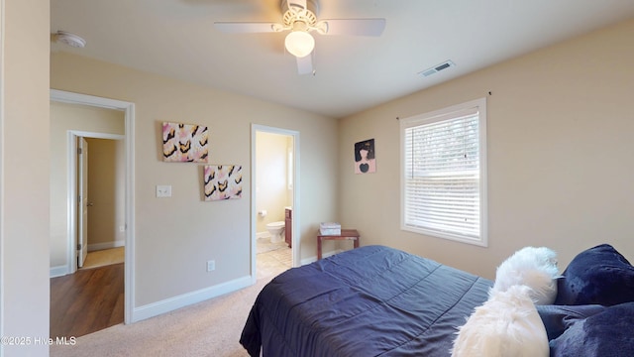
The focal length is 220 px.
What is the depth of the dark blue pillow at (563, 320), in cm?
82.2
